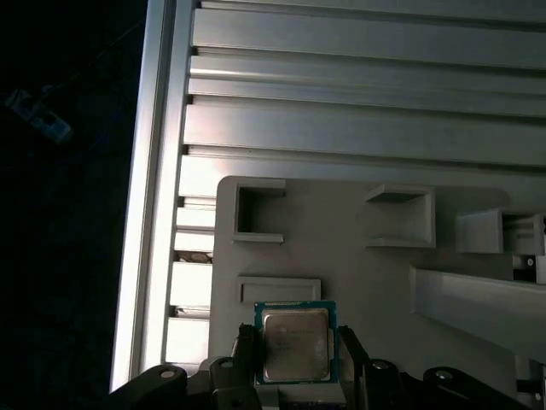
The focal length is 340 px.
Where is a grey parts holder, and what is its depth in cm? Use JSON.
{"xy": [493, 231], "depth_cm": 21.0}
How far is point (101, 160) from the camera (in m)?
1.084
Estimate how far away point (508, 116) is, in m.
0.263
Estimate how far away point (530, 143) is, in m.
0.260
